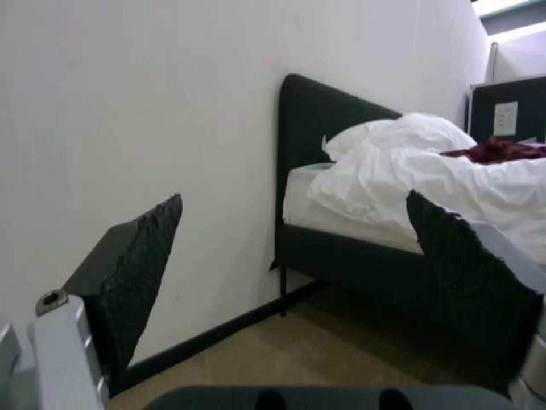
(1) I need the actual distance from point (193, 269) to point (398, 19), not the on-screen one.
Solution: Around 185.5 cm
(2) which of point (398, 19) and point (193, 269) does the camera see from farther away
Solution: Point (398, 19)
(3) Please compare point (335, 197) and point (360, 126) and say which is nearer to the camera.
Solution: Point (335, 197)
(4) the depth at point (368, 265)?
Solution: Around 96.4 cm
